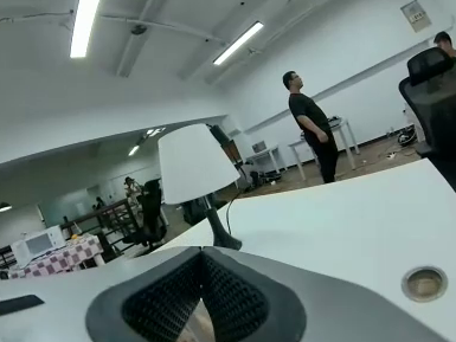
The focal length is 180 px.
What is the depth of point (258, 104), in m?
4.637
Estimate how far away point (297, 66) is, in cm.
361.0
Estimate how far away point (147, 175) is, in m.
5.098
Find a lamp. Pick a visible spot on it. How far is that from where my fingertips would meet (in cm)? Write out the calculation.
Where the fingertips would meet: pixel (191, 243), depth ≈ 10.7 cm
Lamp: pixel (200, 172), depth ≈ 40.5 cm
Forward = object depth - fingertip depth = 40.5 - 10.7 = 29.8 cm
Right of the fingertips ≈ 0.2 cm
Down from the fingertips ≈ -2.5 cm
Straight-line distance = √(forward² + right² + down²) = √(29.8² + 0.2² + (-2.5)²) = 29.9 cm
